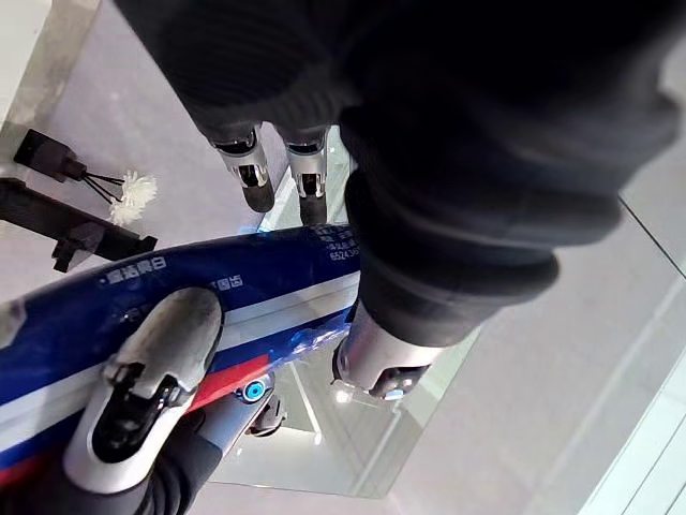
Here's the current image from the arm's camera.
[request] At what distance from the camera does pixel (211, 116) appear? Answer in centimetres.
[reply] Roughly 7.7 centimetres
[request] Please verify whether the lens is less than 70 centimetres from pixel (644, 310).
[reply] Nope
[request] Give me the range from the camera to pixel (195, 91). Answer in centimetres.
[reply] Roughly 7.1 centimetres
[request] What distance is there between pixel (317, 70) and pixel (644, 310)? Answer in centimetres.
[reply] Roughly 150.6 centimetres
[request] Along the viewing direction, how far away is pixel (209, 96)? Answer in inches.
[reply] Roughly 2.8 inches
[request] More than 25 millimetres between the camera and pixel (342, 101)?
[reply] Yep
